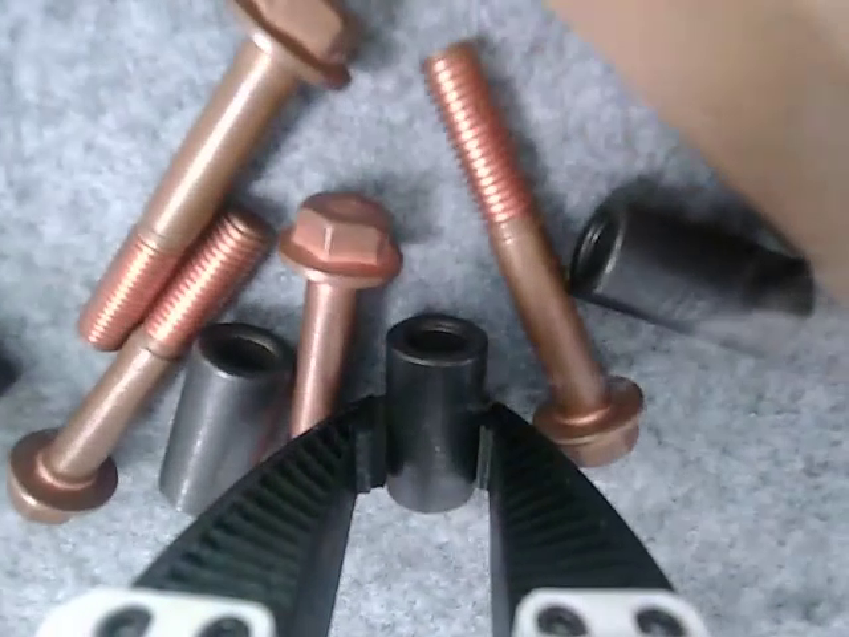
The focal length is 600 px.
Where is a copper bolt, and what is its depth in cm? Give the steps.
Pixel: (590, 414)
Opposite edges: (424, 72), (612, 459)
Apparent span = sqrt((612 - 424)**2 + (459 - 72)**2) = 430 px
Real span ~ 6.8 cm
Depth = focal length * real span / apparent span = 600 * 6.8 / 430 = 9.5 cm
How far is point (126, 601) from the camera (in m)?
0.072
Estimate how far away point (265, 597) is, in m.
0.076
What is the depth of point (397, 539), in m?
0.130
